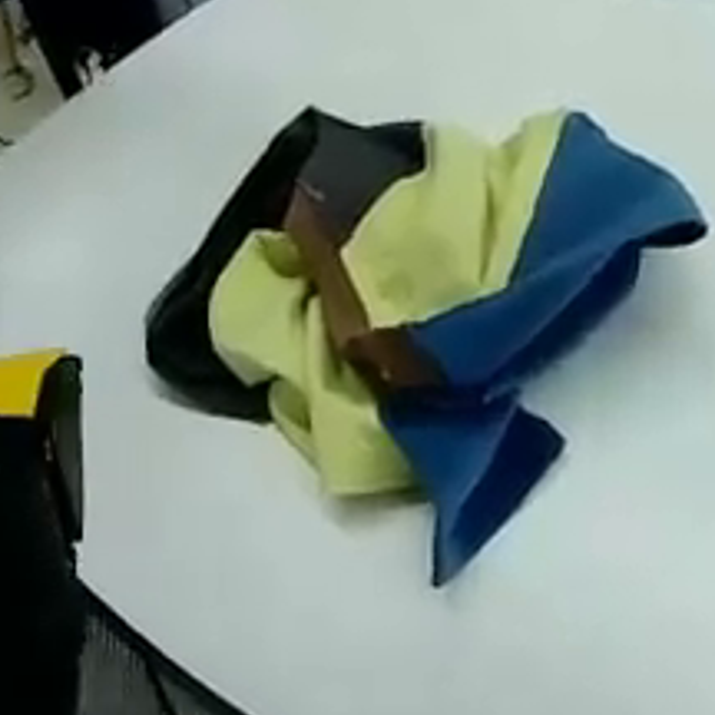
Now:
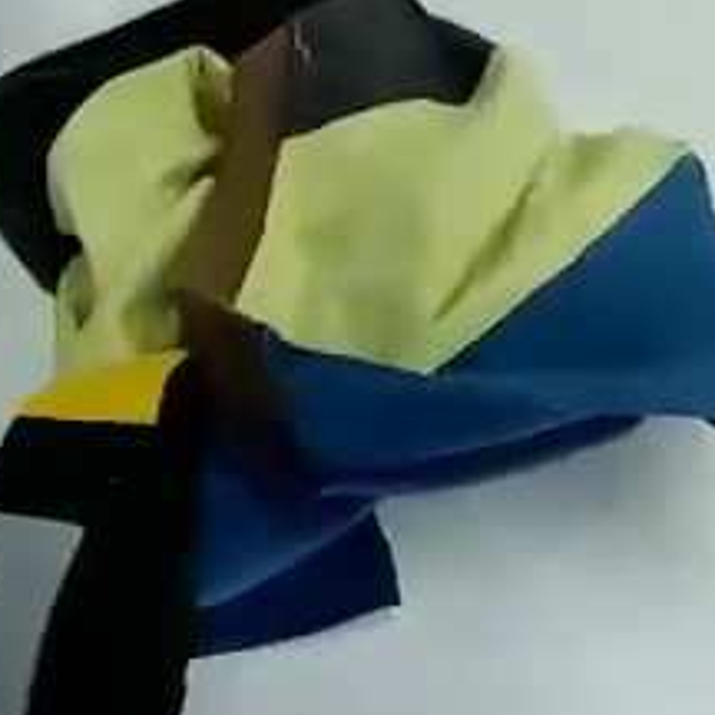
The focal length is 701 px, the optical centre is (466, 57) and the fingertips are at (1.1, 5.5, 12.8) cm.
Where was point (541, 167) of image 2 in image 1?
[487, 172]
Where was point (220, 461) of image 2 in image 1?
[413, 421]
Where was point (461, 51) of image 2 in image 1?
[402, 138]
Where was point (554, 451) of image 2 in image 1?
[602, 312]
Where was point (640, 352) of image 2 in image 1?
[605, 221]
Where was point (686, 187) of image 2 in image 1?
[580, 133]
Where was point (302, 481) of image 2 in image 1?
[470, 400]
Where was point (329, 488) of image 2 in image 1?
[487, 395]
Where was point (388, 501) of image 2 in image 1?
[524, 389]
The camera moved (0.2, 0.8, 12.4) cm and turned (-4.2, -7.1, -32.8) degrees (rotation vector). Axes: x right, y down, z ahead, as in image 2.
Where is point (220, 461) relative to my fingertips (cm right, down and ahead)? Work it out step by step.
Same point in image 1: (413, 421)
Lens distortion: too large to triangulate
Depth ≈ 13.4 cm
Right of the camera ≈ -5.6 cm
Down from the camera ≈ 9.2 cm
Offset = (right, down, depth) - fingertips = (-5.6, 9.2, 13.4) - (1.1, 5.5, 12.8) = (-6.7, 3.7, 0.6) cm
Between the fingers? no
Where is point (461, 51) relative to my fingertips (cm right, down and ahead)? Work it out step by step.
Same point in image 1: (402, 138)
Lens distortion: too large to triangulate
Depth ≈ 29.4 cm
Right of the camera = (x - centre x) × depth / focal length = (461 - 466) × 29.4 / 701 = -0.2 cm
Down from the camera = (y - centre y) × depth / focal length = (51 - 57) × 29.4 / 701 = -0.3 cm
Offset = (right, down, depth) - fingertips = (-0.2, -0.3, 29.4) - (1.1, 5.5, 12.8) = (-1.3, -5.8, 16.6) cm
Between the fingers? no
